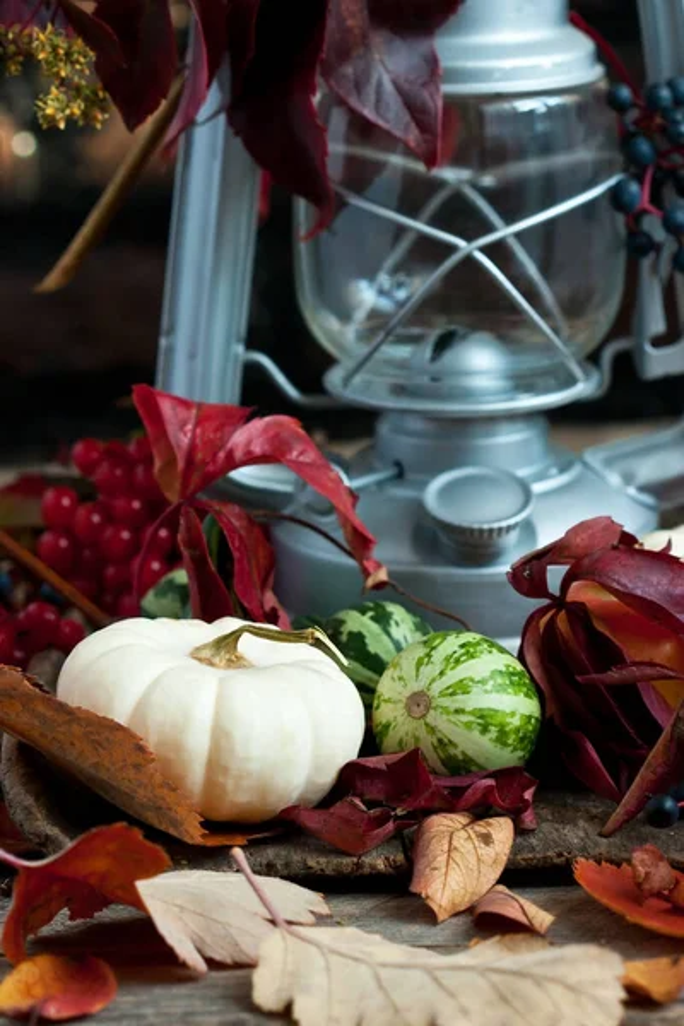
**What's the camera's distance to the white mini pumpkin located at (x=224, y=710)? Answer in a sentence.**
I'd say 64.5 centimetres.

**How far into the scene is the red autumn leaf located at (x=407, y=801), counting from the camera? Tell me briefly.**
Close to 66.0 centimetres.

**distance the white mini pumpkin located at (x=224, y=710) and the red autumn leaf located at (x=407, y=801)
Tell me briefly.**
Best guess: 5.9 centimetres.

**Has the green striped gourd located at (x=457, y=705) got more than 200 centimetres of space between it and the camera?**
no

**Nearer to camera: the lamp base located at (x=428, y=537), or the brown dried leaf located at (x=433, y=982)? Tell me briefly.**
Going with the brown dried leaf.

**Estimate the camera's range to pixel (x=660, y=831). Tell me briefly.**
65.9 centimetres.

